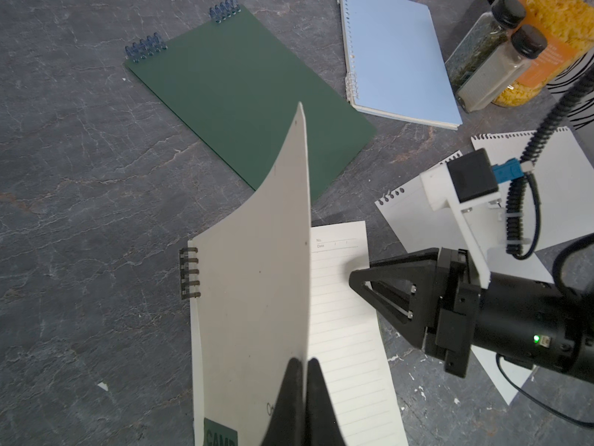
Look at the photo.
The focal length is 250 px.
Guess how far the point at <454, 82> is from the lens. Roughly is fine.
41 centimeters.

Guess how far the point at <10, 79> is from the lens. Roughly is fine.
26 centimeters.

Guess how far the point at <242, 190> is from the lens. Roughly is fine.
28 centimeters.

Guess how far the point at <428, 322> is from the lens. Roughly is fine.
19 centimeters.

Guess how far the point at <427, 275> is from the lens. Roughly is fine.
19 centimeters.

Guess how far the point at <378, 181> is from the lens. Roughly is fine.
32 centimeters.

